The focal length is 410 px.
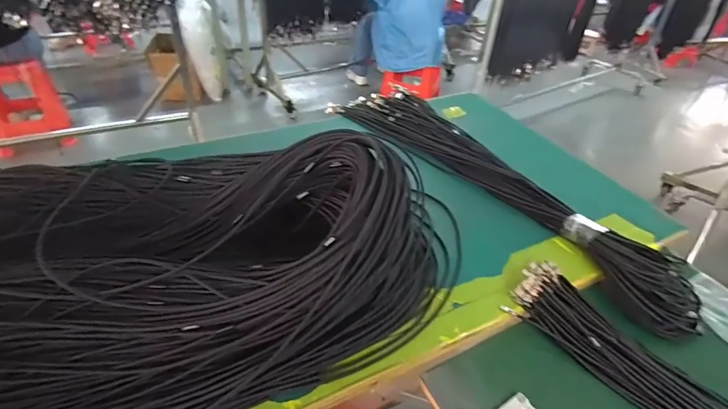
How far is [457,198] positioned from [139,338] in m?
0.541

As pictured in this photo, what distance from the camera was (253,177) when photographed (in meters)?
0.540

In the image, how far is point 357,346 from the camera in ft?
1.574

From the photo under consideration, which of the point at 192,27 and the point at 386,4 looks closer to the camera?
the point at 192,27

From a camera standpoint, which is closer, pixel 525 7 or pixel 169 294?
pixel 169 294

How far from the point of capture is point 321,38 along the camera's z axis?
8.087 feet

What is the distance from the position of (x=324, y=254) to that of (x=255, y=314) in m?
0.093

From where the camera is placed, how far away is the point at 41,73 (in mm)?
1881

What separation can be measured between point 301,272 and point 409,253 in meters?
0.176

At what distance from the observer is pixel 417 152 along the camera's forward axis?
797 mm

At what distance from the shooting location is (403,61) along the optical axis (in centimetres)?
239.2

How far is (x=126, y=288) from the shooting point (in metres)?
0.437

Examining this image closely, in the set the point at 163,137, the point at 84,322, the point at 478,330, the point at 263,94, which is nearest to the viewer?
the point at 84,322

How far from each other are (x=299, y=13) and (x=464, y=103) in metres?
1.580

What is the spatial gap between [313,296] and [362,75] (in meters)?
2.547

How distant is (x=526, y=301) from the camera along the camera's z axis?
54.2cm

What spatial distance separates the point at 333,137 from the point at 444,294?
0.259 meters

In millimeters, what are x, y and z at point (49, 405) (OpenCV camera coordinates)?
(-309, 198, 401)

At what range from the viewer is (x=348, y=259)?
0.421 metres

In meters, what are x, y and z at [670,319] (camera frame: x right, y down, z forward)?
(0.391, 0.147, 0.520)

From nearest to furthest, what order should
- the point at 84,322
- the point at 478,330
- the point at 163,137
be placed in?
the point at 84,322
the point at 478,330
the point at 163,137

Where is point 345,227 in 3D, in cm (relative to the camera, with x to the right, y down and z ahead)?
(-2.0, 2.5, 43.8)
